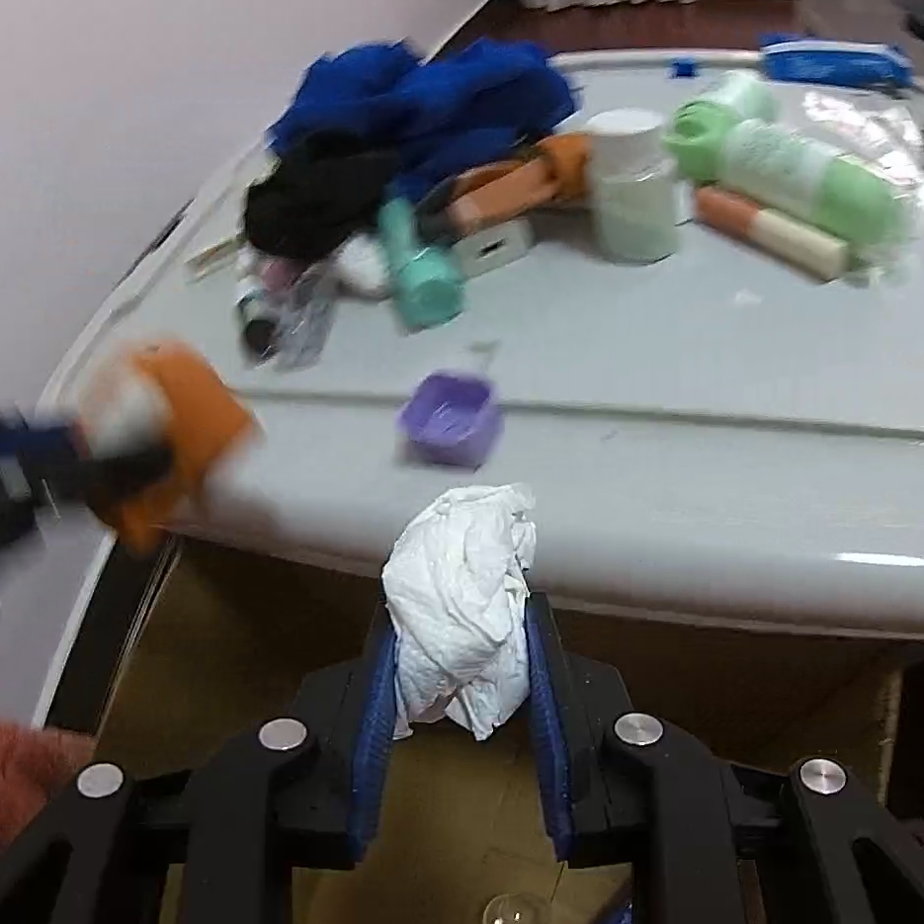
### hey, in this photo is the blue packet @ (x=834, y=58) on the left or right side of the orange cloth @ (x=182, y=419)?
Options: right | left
right

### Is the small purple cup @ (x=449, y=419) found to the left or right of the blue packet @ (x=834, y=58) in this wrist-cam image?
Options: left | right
left

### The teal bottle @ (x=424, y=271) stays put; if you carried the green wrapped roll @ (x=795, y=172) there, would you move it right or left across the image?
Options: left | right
left

